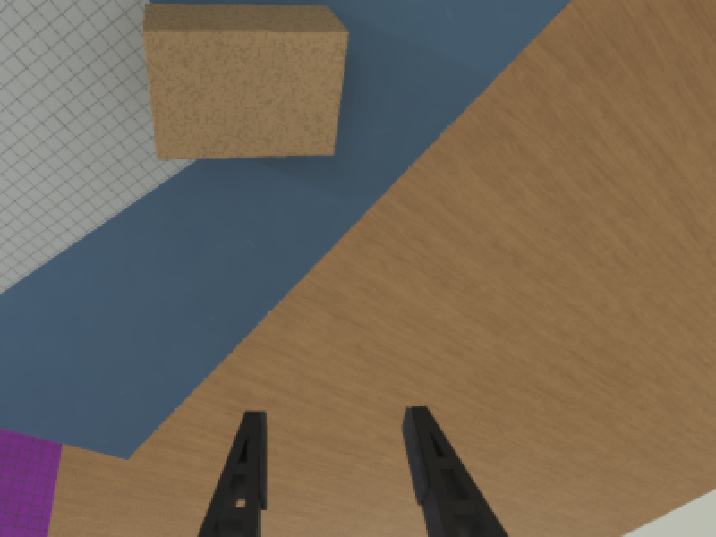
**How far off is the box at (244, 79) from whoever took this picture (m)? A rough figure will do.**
I'd estimate 0.25 m.

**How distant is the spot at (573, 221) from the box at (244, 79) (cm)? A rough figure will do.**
roughly 173 cm

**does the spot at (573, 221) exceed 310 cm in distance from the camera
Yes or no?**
No.

